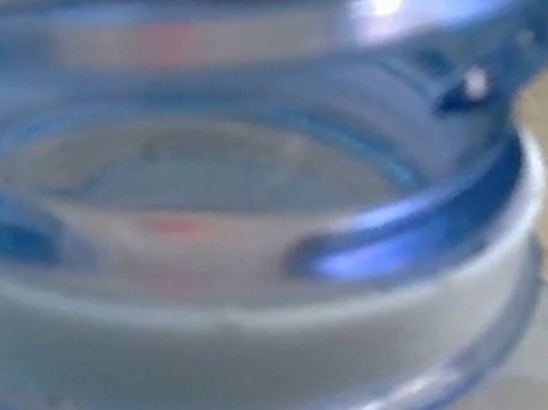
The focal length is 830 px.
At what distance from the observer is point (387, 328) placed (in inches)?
11.72

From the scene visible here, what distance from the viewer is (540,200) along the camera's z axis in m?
0.390

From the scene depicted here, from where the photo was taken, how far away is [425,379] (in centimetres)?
27.9

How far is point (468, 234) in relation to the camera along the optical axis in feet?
1.206

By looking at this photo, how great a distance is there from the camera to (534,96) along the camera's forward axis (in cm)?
50.8

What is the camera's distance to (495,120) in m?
0.479

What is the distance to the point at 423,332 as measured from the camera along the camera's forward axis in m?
0.299

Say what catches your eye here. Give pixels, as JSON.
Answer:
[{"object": "blue bottle", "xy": [196, 281]}]
